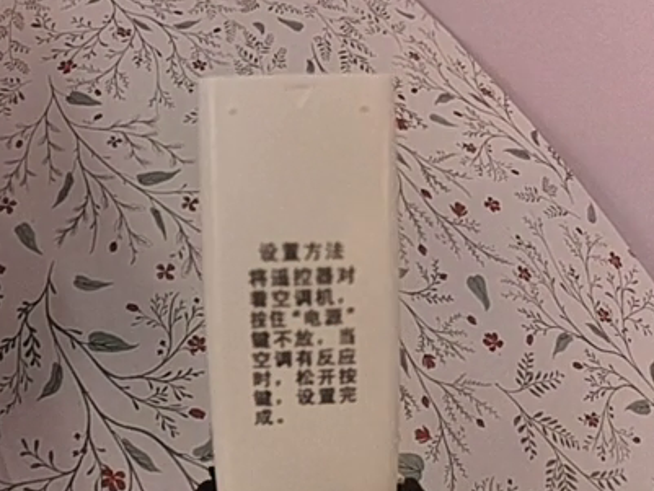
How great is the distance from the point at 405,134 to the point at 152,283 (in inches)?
11.01

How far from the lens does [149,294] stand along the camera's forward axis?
1.174 feet

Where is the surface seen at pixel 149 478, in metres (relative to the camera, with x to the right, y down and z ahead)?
(-0.101, 0.136, 0.292)

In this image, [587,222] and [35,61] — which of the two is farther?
[587,222]

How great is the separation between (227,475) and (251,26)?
55.0cm

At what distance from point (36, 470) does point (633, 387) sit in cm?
45.7

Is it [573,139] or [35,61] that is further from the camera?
[573,139]

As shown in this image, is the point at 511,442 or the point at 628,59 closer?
the point at 511,442

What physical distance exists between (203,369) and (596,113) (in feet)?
1.522

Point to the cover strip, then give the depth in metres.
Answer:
[297,304], 0.077 metres

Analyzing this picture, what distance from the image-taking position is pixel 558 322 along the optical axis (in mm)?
442

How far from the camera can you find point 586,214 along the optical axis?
1.743ft

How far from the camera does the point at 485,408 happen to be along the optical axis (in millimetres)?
379

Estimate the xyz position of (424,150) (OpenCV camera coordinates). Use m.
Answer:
(0.092, -0.088, 0.512)

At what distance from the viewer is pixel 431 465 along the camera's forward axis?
1.128ft

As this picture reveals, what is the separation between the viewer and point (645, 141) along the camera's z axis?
492 mm

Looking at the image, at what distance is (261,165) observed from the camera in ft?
0.246

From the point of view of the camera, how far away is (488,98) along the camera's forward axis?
59.7cm
